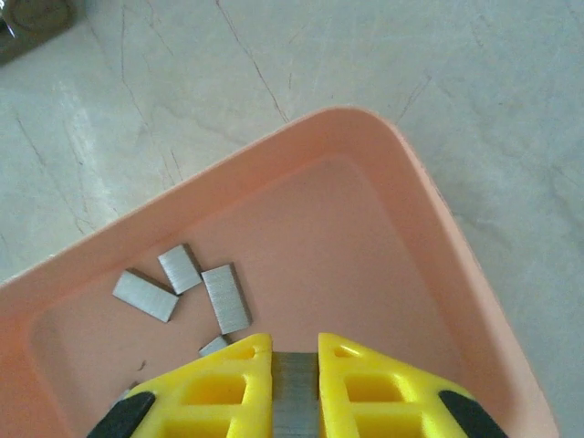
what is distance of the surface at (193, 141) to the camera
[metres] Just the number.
0.150
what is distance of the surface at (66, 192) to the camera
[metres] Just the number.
0.154
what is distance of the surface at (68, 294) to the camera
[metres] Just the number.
0.151
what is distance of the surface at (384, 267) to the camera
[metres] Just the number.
0.144
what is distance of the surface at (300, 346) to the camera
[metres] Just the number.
0.148
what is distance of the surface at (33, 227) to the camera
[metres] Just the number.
0.155
